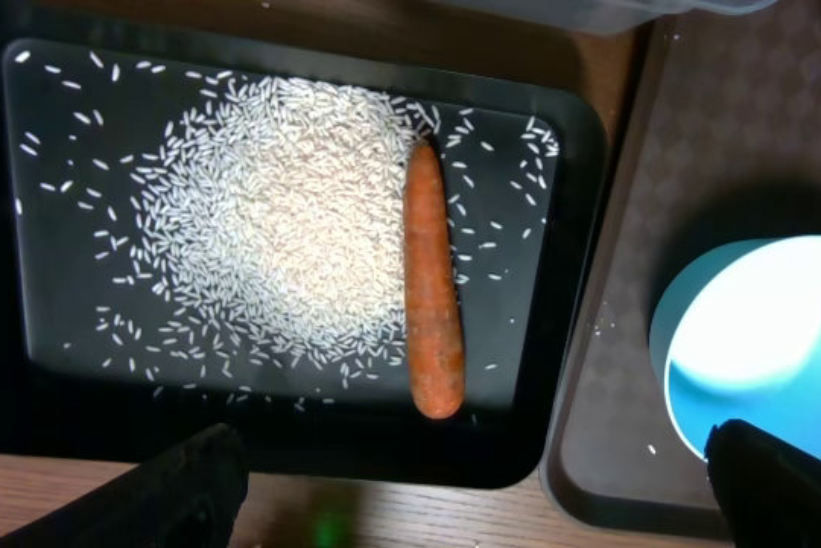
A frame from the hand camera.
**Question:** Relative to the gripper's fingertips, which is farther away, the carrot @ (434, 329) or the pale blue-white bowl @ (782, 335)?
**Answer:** pale blue-white bowl

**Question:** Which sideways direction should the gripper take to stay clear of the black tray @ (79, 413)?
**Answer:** right

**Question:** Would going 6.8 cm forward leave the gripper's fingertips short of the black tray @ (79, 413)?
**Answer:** yes

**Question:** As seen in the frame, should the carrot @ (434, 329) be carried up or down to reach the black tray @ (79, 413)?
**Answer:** down

